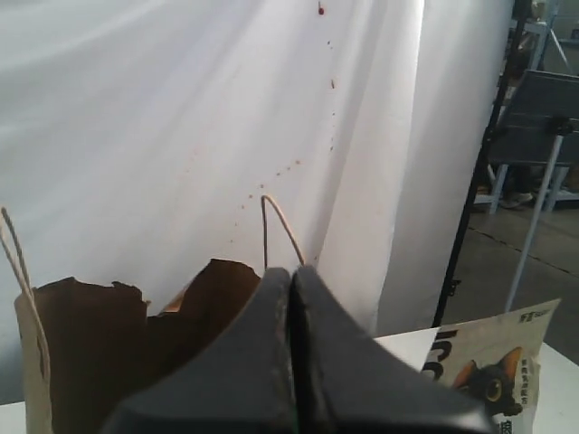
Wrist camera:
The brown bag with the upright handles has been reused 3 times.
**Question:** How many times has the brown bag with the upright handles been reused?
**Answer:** 3 times

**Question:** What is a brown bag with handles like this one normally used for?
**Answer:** It is normally used for carrying shopping or other goods.

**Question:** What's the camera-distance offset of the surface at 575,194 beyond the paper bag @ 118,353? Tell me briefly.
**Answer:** About 472.2 centimeters.

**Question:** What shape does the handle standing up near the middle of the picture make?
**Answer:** A narrow upside-down V

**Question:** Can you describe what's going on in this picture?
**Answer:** A dark gripper reaches in from the bottom of the view, in front of an open brown bag with thin handles standing on a white surface. To the right lies a tan item printed with a dark cat's face, and a white sheet with small reddish-brown spots hangs behind. Dark and grey frames and a floor can be seen beyond the sheet.

